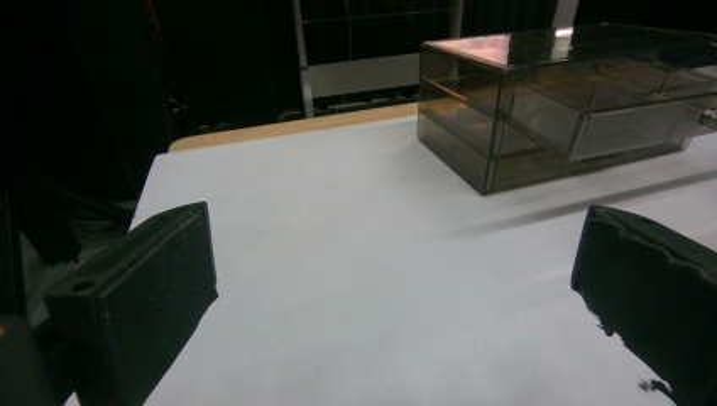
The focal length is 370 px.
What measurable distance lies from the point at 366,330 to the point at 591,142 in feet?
0.57

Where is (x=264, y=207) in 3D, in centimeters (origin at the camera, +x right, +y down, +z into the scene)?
(-8.3, 0.3, 32.4)

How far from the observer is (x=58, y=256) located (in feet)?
4.19

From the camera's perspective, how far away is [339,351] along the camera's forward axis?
0.659ft

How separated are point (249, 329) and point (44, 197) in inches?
55.18

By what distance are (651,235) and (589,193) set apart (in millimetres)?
285

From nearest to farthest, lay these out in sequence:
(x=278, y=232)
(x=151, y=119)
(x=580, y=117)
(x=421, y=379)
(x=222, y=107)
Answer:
(x=421, y=379) < (x=580, y=117) < (x=278, y=232) < (x=151, y=119) < (x=222, y=107)

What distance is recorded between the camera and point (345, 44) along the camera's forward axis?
5.563 ft

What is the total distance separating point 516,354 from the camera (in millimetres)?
193

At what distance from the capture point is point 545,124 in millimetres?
245

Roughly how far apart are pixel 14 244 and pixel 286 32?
1.24 meters

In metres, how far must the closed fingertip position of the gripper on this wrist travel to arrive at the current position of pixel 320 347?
0.12

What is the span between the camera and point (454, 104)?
330 mm

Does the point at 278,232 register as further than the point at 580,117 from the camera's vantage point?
Yes

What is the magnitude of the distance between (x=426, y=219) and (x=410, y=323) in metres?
0.10

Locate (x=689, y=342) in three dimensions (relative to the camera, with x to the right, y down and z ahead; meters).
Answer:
(0.055, 0.023, 0.061)

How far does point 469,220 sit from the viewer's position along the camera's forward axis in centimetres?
29.2

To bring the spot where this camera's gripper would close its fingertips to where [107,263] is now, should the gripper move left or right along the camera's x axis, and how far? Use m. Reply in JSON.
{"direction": "left", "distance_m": 0.052}

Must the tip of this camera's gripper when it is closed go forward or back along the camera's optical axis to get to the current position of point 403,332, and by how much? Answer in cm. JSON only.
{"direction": "forward", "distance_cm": 9.5}

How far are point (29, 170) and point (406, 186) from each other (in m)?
1.37

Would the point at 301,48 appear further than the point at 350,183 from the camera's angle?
Yes

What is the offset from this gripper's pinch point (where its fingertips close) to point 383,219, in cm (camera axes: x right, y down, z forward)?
(1.0, 0.5, 18.6)

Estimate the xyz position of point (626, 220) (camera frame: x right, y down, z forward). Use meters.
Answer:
(0.055, 0.004, 0.075)

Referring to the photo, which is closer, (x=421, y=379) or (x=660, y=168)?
(x=421, y=379)

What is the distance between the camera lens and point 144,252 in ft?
0.21

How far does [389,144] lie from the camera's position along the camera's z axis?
41.6cm

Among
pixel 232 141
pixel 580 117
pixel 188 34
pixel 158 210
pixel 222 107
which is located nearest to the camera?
pixel 580 117
